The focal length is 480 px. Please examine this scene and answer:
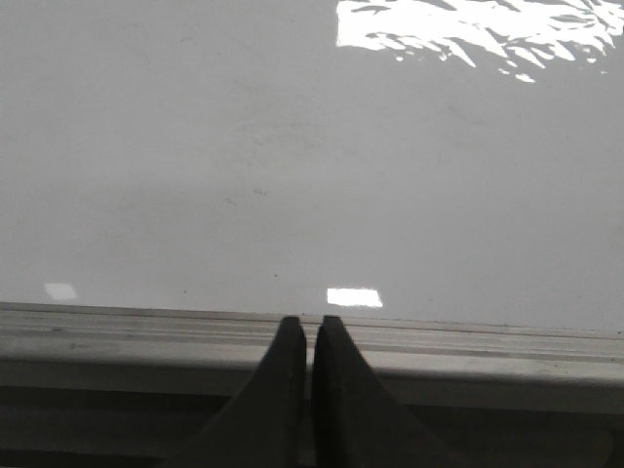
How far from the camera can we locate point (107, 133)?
0.612 ft

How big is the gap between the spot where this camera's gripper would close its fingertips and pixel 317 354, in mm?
16

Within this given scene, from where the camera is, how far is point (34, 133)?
0.612 ft

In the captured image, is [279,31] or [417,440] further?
[279,31]

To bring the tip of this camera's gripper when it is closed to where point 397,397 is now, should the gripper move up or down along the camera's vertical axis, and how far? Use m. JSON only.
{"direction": "down", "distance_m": 0.031}

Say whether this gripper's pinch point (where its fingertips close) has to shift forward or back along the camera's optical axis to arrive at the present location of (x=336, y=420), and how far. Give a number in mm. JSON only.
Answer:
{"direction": "back", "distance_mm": 42}

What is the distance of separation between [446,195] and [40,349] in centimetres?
15.0

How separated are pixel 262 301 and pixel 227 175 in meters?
0.051

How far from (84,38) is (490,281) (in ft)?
0.600

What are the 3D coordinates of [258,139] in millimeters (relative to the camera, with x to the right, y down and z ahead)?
(-21, -29, 188)

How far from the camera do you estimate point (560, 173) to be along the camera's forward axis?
189mm

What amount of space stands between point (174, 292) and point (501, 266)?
125mm

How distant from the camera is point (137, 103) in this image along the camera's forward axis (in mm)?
188

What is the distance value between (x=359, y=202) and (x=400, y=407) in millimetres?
115

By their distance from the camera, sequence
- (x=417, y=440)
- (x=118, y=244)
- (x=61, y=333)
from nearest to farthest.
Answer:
(x=417, y=440), (x=61, y=333), (x=118, y=244)

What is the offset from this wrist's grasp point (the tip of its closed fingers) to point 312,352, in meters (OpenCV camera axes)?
(0.000, 0.003, 0.011)

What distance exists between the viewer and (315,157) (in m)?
0.188

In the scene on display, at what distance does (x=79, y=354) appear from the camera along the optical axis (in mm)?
153

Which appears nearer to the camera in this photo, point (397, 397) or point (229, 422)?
point (229, 422)

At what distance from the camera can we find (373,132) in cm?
18.9

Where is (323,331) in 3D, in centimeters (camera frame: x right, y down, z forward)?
(0.2, 2.5, 10.3)

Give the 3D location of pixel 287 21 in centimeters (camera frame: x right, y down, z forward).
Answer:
(-1.0, -7.7, 19.2)

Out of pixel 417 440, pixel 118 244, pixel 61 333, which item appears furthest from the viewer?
pixel 118 244

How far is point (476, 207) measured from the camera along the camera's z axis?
187 mm

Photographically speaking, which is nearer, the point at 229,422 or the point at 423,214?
the point at 229,422

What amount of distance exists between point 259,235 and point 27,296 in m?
0.088

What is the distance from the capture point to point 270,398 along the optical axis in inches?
3.06
